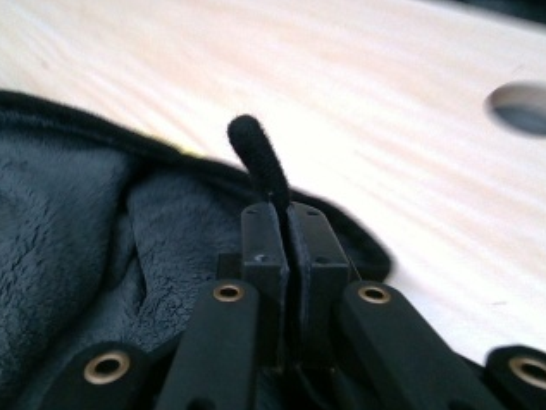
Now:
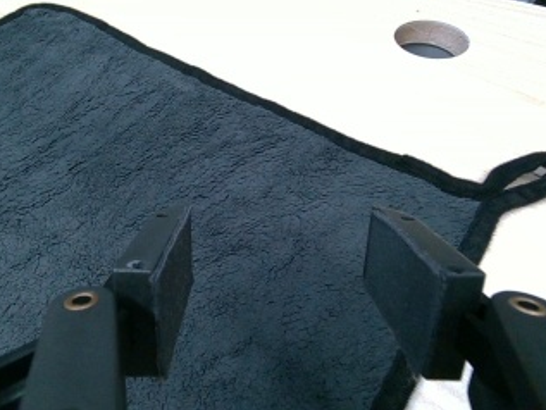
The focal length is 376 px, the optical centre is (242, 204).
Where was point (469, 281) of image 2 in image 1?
on the gripper
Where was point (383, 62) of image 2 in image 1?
[473, 140]
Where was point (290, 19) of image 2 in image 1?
[363, 76]
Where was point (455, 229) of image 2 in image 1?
out of view
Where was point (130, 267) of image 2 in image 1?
on the gripper
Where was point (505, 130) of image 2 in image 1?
out of view
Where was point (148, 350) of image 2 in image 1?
on the gripper
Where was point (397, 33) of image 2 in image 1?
[490, 99]
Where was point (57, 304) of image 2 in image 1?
on the gripper
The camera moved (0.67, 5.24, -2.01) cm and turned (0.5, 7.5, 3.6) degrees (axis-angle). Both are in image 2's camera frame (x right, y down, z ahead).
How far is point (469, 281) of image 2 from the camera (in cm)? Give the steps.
Match in image 1: it moves with the camera, so can't triangulate
Estimated depth ≈ 6.8 cm
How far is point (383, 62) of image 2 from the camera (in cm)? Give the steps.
Match in image 1: (473, 140)
Lens distortion: small
With the camera's turn undone = (473, 140) rotated by (-0.5, -7.5, -3.6) degrees = (406, 136)
Shift in y = 136 - 62 = 74 px
Pixels from centre = 136 - 204 = -68 px
Depth = (focal length · move down - pixels from centre · move ahead) / shift = (376 · 5.24 - (-68) · (-2.01)) / 74 = (1970.24 - 136.68) / 74 = 1833.56 / 74 = 24.8 cm
